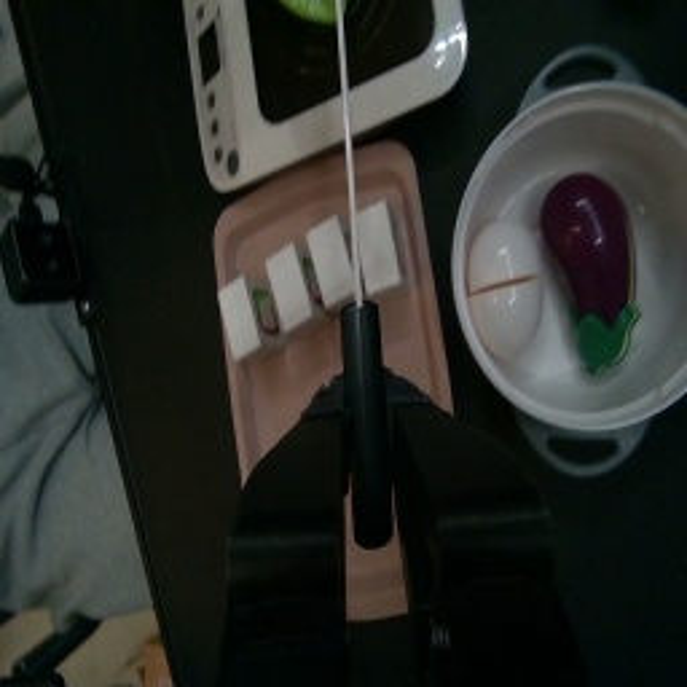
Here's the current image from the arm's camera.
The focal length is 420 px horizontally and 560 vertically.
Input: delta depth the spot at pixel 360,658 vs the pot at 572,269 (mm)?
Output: roughly 60 mm
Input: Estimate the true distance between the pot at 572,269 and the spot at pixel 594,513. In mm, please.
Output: roughly 98 mm
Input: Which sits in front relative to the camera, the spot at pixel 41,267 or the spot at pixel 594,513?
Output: the spot at pixel 594,513
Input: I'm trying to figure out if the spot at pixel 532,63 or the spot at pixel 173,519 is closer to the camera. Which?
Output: the spot at pixel 532,63
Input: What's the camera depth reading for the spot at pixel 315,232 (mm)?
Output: roughly 237 mm
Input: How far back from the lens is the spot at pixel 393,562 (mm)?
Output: roughly 255 mm
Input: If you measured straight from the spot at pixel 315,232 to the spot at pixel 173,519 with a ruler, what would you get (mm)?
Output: roughly 199 mm
